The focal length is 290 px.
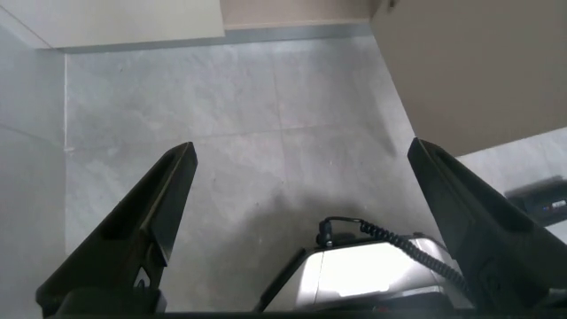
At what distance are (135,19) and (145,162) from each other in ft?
1.072

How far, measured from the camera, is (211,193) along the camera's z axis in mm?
718

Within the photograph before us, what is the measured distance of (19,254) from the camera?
518 mm

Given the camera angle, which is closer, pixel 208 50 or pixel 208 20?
pixel 208 20

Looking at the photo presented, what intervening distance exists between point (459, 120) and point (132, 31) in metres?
0.650

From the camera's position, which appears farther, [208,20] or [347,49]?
[347,49]

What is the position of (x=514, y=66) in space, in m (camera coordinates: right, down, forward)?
(0.303, -0.128, 0.362)

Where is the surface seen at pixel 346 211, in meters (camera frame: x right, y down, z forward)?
(0.167, 0.119, 0.732)

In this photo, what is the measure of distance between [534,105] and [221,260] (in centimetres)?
64.5

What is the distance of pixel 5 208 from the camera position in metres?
0.504

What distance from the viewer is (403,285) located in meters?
0.509

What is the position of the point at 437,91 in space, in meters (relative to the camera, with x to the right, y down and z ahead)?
(0.279, -0.132, 0.505)

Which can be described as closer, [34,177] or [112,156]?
[34,177]

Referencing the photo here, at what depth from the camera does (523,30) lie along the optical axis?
1.122ft

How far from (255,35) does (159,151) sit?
0.369 metres

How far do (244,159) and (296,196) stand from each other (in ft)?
0.545

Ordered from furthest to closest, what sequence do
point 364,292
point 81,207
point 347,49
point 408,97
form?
point 347,49, point 81,207, point 408,97, point 364,292

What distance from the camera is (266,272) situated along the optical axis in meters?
0.691

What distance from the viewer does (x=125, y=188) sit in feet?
2.307

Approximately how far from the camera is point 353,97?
0.795 meters

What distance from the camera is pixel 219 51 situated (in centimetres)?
76.1

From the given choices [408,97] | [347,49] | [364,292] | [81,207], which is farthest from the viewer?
[347,49]

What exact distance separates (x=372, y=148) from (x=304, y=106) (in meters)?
0.218
